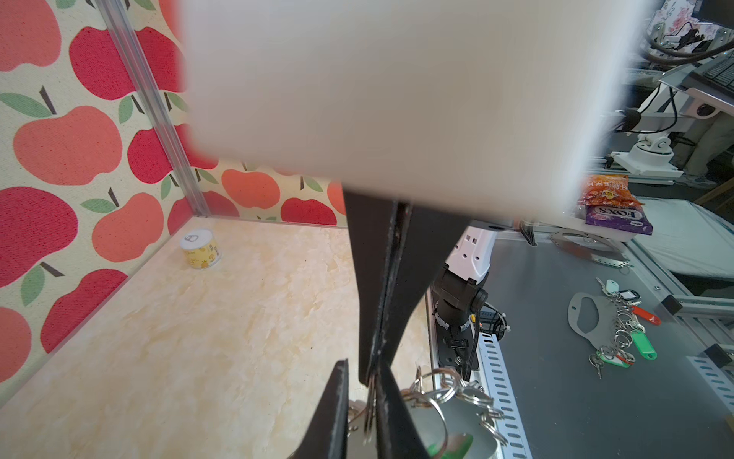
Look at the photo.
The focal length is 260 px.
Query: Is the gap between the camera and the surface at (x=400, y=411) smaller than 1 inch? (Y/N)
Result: N
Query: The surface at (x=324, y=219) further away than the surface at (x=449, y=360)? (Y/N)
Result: Y
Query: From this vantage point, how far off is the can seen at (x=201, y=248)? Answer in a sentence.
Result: That's 24.3 inches.
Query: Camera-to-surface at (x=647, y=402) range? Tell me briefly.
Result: About 16.5 inches.
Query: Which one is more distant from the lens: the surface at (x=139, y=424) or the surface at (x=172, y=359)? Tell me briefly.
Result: the surface at (x=172, y=359)
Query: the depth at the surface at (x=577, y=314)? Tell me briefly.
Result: Estimated at 21.2 inches.
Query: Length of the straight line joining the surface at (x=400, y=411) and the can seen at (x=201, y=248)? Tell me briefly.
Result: Roughly 26.6 inches in a straight line.
